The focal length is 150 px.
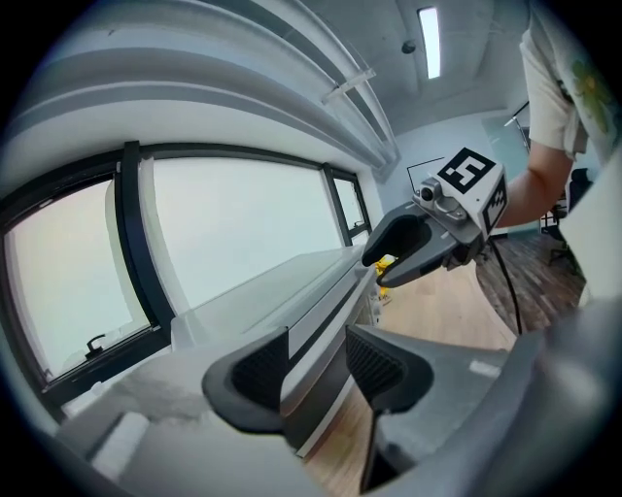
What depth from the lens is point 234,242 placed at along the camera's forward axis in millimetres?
817

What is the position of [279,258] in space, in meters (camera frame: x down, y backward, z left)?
(0.059, -1.043, 0.249)

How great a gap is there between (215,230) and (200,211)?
0.14 metres

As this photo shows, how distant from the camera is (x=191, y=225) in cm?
64.4

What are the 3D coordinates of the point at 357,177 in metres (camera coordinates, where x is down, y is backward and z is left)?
(-1.164, -2.124, -0.684)

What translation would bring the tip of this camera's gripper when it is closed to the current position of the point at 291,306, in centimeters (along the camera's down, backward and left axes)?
(1.0, -4.8, 3.4)

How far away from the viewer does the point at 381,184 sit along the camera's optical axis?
2.44 m

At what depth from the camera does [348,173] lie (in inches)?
76.21

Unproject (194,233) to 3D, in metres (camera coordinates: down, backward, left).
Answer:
(-0.092, -0.655, 0.634)

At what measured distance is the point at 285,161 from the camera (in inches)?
44.07

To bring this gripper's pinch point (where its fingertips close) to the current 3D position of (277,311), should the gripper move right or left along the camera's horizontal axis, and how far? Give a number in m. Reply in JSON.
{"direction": "left", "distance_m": 0.048}

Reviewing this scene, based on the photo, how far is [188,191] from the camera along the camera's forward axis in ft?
2.05

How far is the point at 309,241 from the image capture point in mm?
1306

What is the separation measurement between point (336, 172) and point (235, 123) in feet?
4.36

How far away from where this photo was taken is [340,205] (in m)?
1.61

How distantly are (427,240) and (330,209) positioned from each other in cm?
154.6

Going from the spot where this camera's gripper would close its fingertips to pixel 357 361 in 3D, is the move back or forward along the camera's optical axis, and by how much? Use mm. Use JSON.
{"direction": "back", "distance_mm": 35}

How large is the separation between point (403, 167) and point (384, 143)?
82.6 cm

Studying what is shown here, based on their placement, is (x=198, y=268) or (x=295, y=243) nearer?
(x=198, y=268)

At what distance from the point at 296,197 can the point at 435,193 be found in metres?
1.20

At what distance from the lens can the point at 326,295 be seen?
7.86 inches

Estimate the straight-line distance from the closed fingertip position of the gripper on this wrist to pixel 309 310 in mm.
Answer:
70

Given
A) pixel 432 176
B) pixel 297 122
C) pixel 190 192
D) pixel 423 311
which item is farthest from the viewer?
pixel 297 122

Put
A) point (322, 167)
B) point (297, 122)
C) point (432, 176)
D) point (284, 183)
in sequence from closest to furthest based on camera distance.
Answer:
1. point (432, 176)
2. point (297, 122)
3. point (284, 183)
4. point (322, 167)

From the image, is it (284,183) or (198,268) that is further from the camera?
(284,183)

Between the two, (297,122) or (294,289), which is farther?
(297,122)

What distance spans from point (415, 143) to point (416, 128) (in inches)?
11.36
